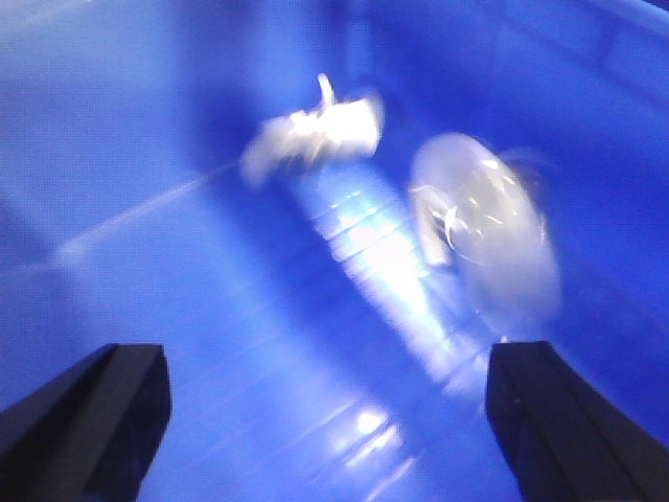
Question: Give me the depth of the surface at <130, 254>. A rough figure will do.
Answer: 366mm, roughly.

Question: Depth comparison between the surface at <389, 61> and the surface at <97, 408>: which is farther?
Answer: Looks like the surface at <389, 61>.

Question: How far away from the viewer does the surface at <322, 274> sit? A rough figure will do.
Answer: 356mm or so.

